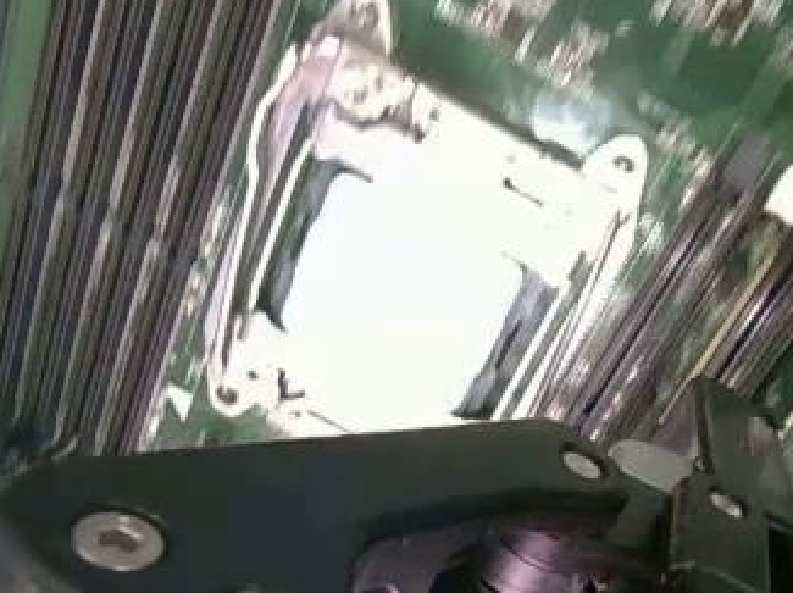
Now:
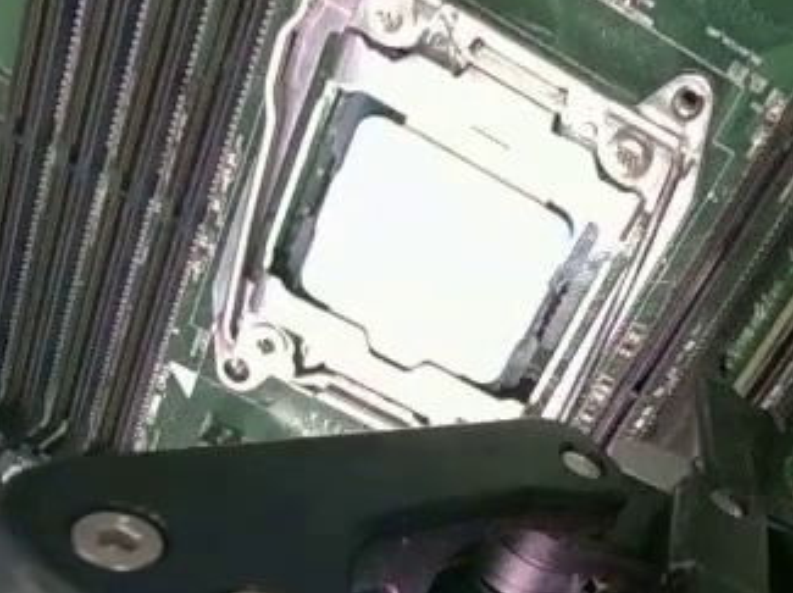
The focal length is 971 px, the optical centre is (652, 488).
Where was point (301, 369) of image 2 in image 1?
[284, 395]
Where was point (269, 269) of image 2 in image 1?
[255, 306]
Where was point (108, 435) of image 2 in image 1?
[112, 452]
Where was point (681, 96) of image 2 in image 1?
[617, 159]
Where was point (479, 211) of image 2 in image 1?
[440, 258]
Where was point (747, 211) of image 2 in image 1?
[678, 259]
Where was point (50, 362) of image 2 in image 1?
[59, 386]
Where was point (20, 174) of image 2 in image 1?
[32, 222]
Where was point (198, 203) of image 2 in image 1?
[191, 247]
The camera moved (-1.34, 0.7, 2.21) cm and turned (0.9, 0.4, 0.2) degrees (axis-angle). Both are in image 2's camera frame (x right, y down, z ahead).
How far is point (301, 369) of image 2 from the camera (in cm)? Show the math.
Same point in image 1: (284, 395)
Lens distortion: small
Corrected for the turn = (284, 395) rotated by (-0.9, -0.4, -0.2) degrees = (276, 411)
Parallax in y = 411 - 369 = 42 px
Pixels from centre = 411 - 488 = -77 px
Depth = (focal length * move down - pixels from centre * move ahead) / parallax = (971 * 0.7 - (-77) * 2.21) / 42 = (679.7 - (-170.17)) / 42 = 849.87 / 42 = 20.2 cm
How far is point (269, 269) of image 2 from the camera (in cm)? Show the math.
Same point in image 1: (255, 306)
Lens distortion: small
Corrected for the turn = (255, 306) rotated by (-0.9, -0.4, -0.2) degrees = (248, 323)
Parallax in y = 323 - 269 = 54 px
Pixels from centre = 323 - 488 = -165 px
Depth = (focal length * move down - pixels from centre * move ahead) / parallax = (971 * 0.7 - (-165) * 2.21) / 54 = (679.7 - (-364.65)) / 54 = 1044.35 / 54 = 19.3 cm
